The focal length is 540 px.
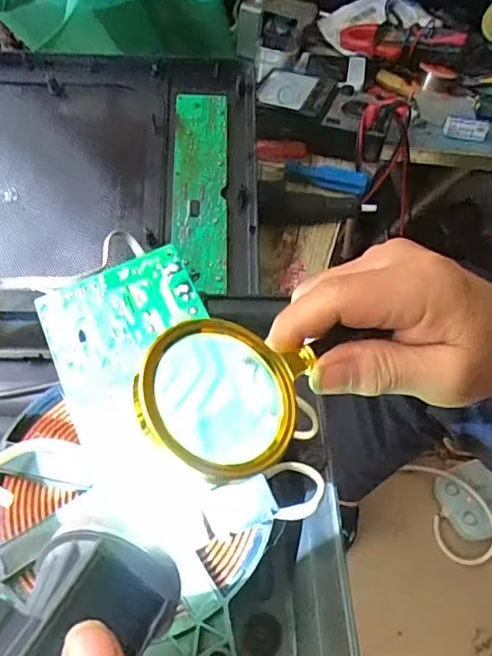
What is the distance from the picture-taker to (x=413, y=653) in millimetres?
727

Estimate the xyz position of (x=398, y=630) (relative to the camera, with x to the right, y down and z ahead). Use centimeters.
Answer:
(21.2, 42.3, 74.6)

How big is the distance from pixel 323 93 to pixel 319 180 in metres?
0.131

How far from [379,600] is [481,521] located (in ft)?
0.660

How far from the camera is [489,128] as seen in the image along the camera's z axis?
2.383 feet

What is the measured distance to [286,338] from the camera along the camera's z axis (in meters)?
0.247

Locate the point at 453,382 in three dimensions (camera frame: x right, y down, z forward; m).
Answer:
(0.094, 0.025, 0.246)

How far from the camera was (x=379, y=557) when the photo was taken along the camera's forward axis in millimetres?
811

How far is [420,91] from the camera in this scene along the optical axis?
770mm

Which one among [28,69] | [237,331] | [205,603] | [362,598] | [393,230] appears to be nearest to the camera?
[237,331]

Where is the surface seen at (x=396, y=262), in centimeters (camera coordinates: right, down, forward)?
(6.9, -3.0, 25.0)

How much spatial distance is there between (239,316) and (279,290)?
0.088 m

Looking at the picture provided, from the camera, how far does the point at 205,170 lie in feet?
1.599

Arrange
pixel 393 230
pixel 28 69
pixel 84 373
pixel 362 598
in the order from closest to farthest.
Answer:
pixel 84 373
pixel 28 69
pixel 362 598
pixel 393 230

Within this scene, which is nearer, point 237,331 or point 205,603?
point 237,331

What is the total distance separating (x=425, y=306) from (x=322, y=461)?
140mm

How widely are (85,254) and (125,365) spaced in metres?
0.187

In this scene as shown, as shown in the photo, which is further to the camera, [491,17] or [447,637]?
[491,17]

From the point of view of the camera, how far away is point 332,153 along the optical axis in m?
0.630

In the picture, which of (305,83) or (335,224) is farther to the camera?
(305,83)

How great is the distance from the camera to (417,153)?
27.45 inches

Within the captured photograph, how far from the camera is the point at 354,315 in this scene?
24.1cm

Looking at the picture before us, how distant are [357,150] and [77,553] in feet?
1.780
